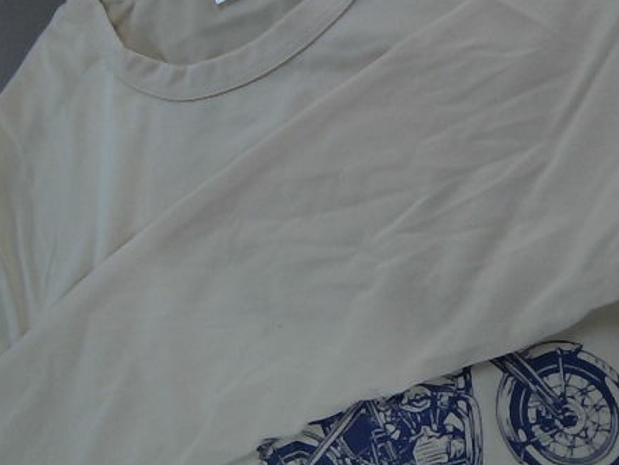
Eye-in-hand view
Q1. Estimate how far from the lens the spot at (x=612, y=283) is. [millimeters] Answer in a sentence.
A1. The camera is 233 millimetres from the spot at (x=612, y=283).

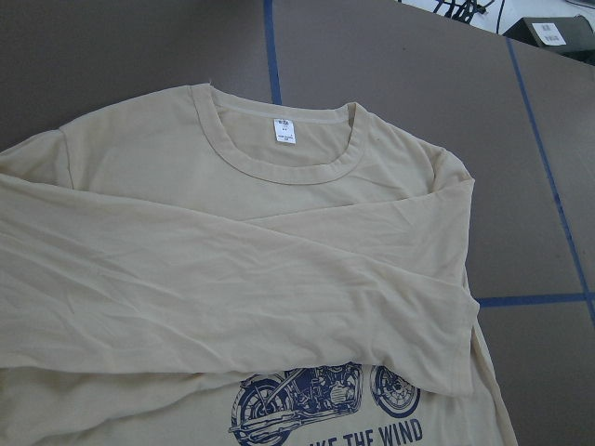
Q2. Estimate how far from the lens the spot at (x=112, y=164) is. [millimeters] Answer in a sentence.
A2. The camera is 338 millimetres from the spot at (x=112, y=164).

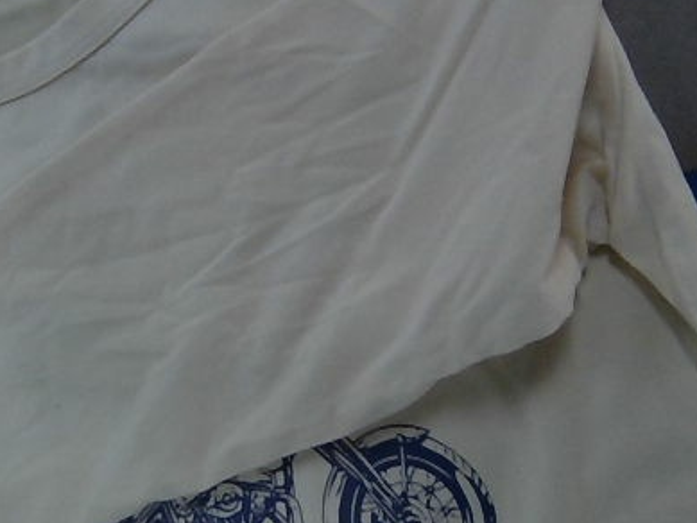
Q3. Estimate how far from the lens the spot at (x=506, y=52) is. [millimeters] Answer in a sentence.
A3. The camera is 251 millimetres from the spot at (x=506, y=52).

